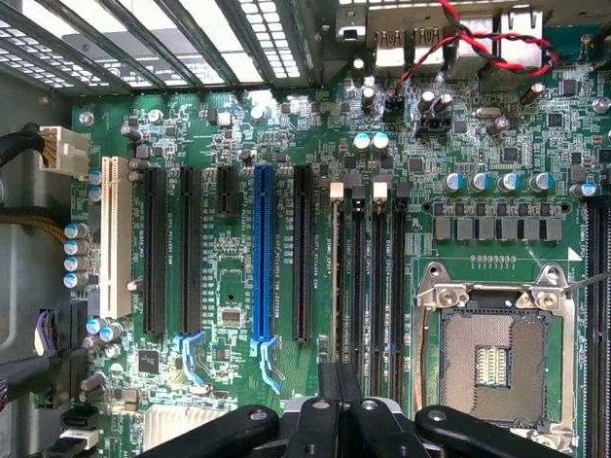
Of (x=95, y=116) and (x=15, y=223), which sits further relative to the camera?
(x=95, y=116)

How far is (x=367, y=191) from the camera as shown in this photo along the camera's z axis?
0.652 ft

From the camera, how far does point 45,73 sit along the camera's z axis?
189 mm

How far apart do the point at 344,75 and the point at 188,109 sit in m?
0.088

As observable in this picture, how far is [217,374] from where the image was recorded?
0.208 m

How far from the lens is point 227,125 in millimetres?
209

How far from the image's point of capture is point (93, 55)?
173 millimetres

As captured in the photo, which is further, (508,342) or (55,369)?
(508,342)

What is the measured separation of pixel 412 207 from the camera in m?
0.196

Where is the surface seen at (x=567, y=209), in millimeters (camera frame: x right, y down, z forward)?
(129, -10, 186)

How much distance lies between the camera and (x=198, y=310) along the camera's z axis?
0.209 m

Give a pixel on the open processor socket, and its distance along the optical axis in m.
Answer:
(492,369), 0.189 m

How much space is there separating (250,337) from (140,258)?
7.6 cm

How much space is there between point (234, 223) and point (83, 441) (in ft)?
0.482

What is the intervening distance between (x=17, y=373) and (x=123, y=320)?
0.064 meters

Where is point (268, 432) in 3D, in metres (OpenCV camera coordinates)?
(-0.009, 0.049, 0.091)

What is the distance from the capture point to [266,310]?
0.653ft

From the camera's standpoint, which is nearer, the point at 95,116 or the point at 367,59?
the point at 367,59
